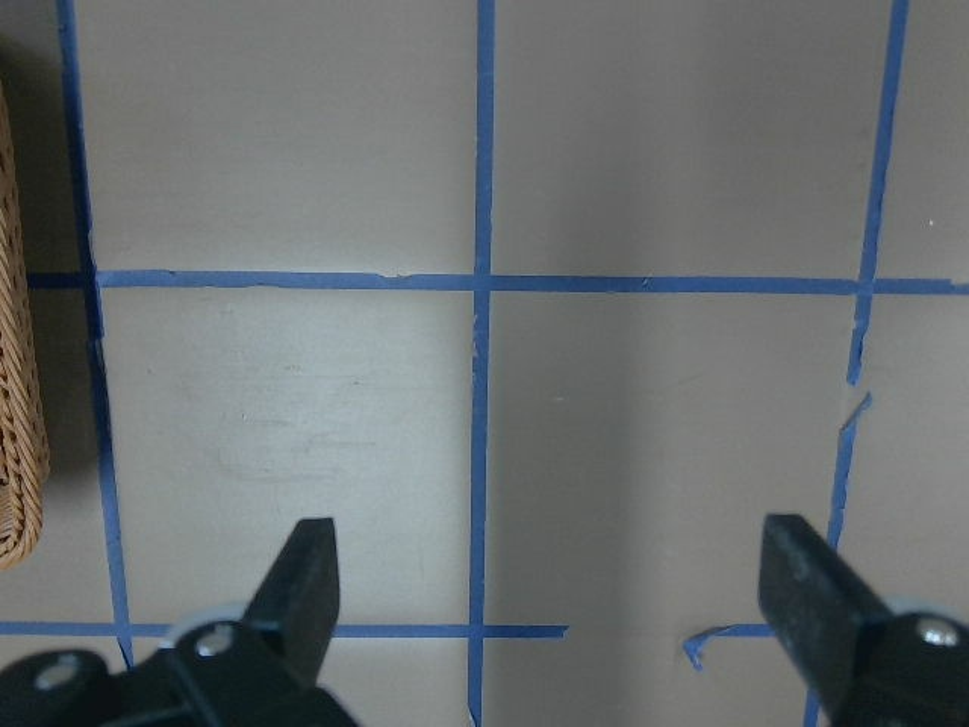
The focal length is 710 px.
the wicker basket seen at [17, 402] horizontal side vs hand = Left
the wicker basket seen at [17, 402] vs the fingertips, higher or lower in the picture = Higher
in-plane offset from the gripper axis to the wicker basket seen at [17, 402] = 0.273 meters to the left, 0.029 meters down
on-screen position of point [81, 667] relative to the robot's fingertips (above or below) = Below
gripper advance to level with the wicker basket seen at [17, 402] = 0.212 meters
